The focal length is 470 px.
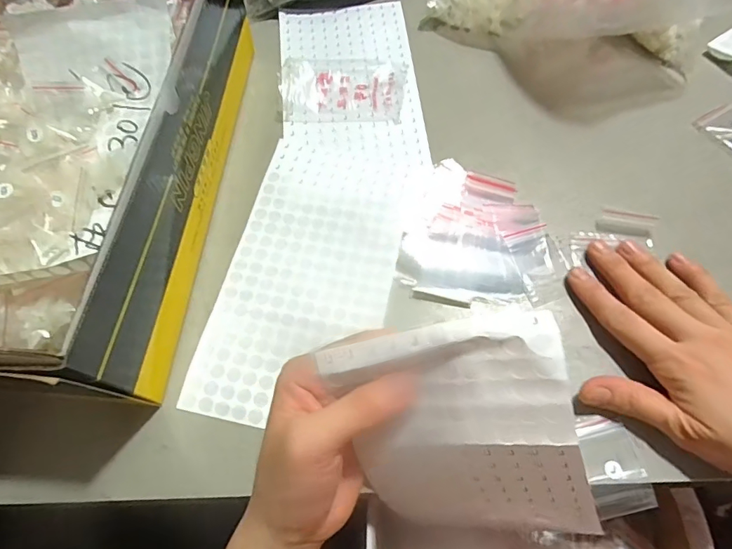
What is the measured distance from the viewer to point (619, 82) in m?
0.41

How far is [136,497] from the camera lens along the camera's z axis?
11.78 inches

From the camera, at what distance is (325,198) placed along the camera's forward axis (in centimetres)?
38.0

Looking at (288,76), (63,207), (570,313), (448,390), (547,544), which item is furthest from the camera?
(288,76)

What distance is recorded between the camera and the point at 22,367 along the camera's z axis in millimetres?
229

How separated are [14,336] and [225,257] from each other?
142 mm

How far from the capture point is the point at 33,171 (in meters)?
0.29

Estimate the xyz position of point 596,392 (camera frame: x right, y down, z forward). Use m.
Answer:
(0.145, 0.074, 0.288)

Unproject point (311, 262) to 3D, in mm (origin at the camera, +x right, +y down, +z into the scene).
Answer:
(-41, -9, 362)

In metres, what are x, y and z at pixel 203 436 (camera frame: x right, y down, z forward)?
(-0.108, 0.107, 0.314)

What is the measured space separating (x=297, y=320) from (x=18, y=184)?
19.0 cm

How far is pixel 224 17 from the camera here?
379mm

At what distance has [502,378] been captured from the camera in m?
0.23

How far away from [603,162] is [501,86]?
4.59 inches

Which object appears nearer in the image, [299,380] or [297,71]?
[299,380]

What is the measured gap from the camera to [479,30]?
44.9 cm

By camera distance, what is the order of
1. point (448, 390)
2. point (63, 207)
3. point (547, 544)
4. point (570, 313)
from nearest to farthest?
point (448, 390) → point (63, 207) → point (570, 313) → point (547, 544)

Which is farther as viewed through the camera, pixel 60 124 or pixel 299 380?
pixel 60 124

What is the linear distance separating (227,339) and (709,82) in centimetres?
45.9

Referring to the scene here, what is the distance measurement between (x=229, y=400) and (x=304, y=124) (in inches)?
9.53

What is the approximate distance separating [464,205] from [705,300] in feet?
0.58

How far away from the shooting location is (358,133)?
0.41 m

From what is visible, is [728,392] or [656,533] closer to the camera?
[728,392]
